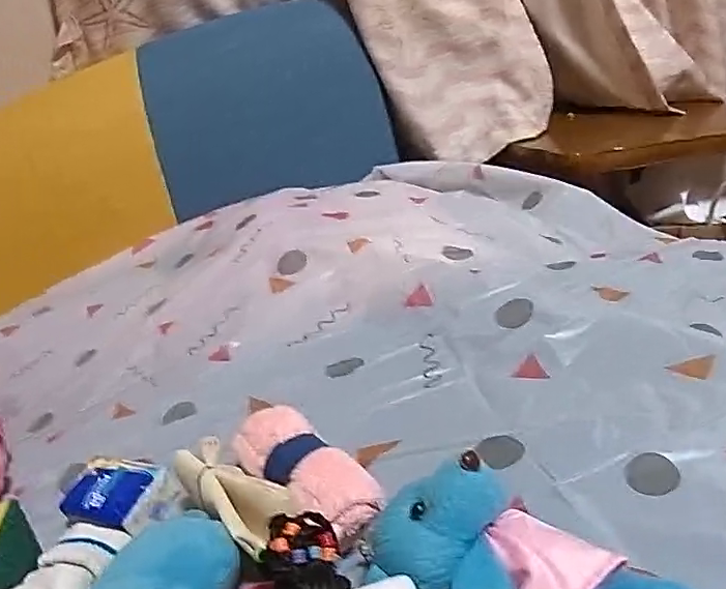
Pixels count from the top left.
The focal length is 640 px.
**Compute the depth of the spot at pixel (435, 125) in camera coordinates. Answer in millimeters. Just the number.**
1049

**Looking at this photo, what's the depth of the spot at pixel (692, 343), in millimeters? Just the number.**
410

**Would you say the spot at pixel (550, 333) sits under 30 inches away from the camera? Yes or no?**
yes

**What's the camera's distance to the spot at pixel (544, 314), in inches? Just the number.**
18.1

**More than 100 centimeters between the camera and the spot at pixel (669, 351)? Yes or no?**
no

